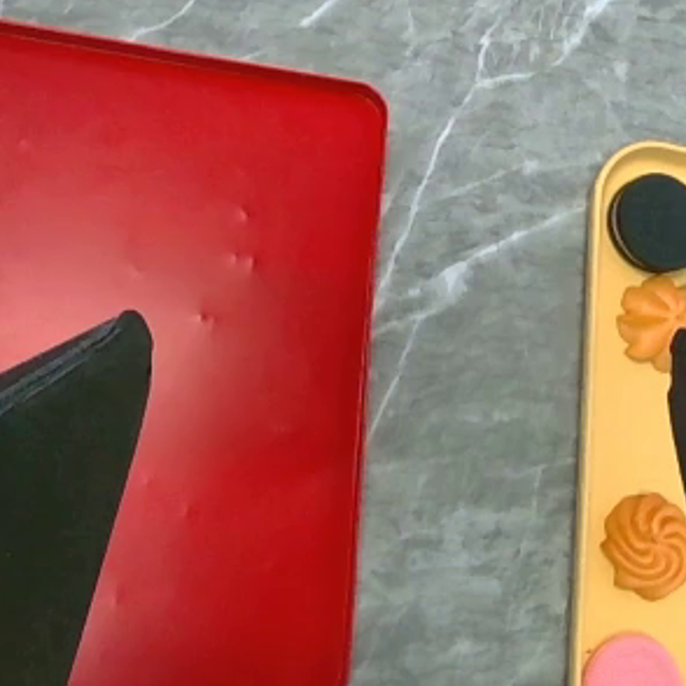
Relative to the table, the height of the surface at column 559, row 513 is 0 centimetres.
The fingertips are 22 centimetres off the table.
